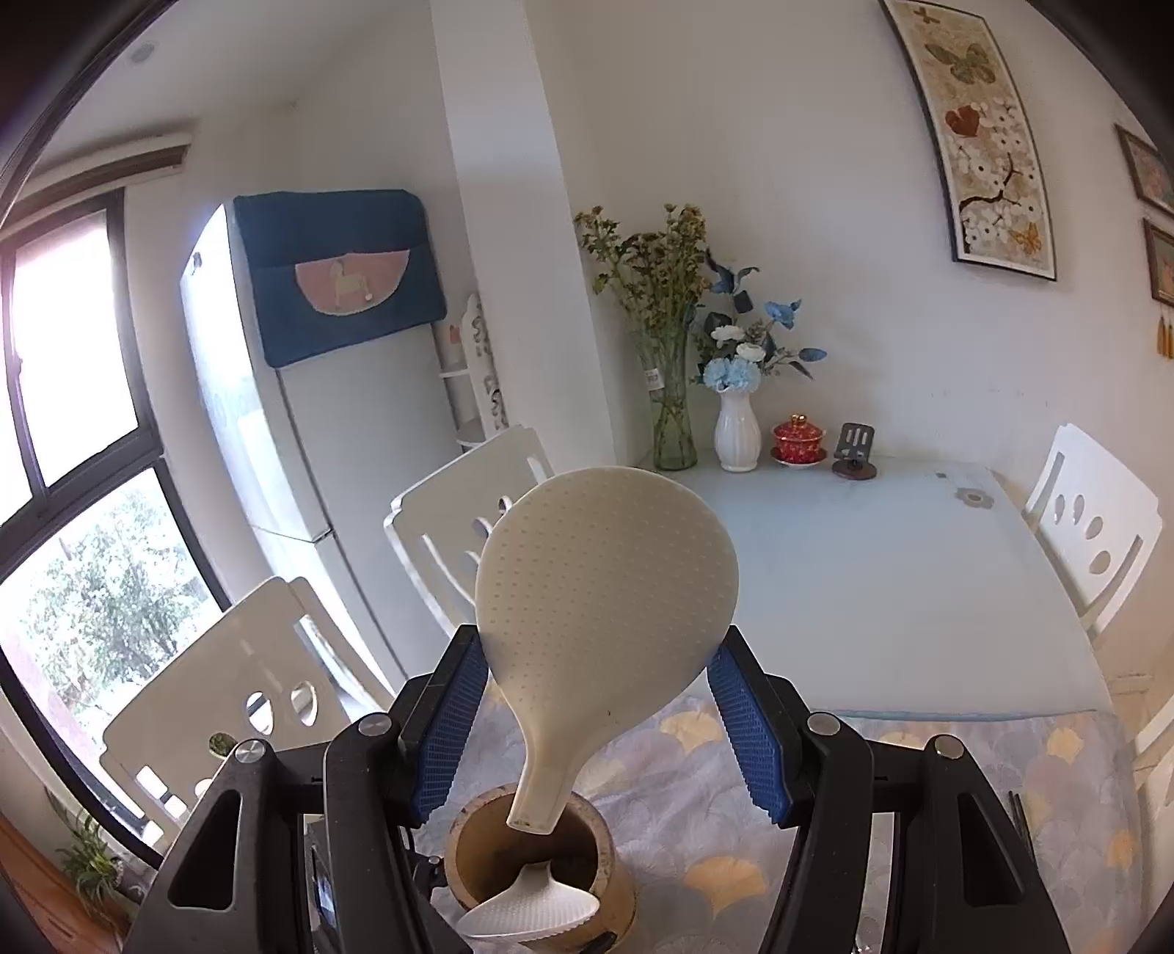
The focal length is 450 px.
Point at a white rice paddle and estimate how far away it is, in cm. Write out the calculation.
Position in the image: (609, 574)
Edges: (484, 548), (657, 711)
Apparent span = sqrt((657 - 484)^2 + (711 - 548)^2) = 238 px
Physical span: about 6.2 cm
Depth = focal length * physical span / apparent span = 450 * 6.2 / 238 = 11.7 cm
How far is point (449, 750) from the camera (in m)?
0.082
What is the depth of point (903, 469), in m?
0.738
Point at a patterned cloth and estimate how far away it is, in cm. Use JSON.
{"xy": [703, 856], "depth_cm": 25.7}
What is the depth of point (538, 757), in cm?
10.4
